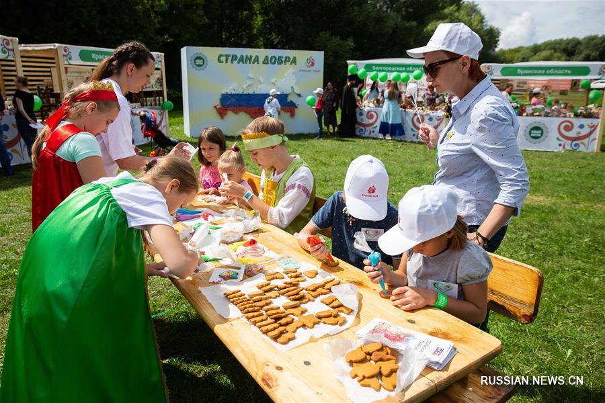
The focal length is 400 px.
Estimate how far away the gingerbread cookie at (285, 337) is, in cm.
154.9
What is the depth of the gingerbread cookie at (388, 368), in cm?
136.1
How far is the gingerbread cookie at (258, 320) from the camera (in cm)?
167.6
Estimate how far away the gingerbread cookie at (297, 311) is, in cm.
175.8
